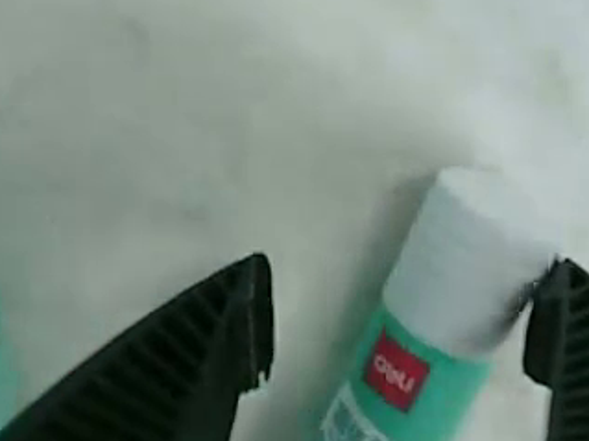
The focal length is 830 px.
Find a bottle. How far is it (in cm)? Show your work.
Position in the image: (471, 261)
Opposite edges: (352, 373), (459, 427)
Size in the image = √((459 − 352)² + (427 − 373)²) = 120 px
True size ≈ 2.0 cm
Depth = focal length × true size / size in the image = 830 × 2.0 / 120 = 13.8 cm
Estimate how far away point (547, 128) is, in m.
0.140
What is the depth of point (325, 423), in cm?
14.9
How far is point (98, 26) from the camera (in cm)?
14.0
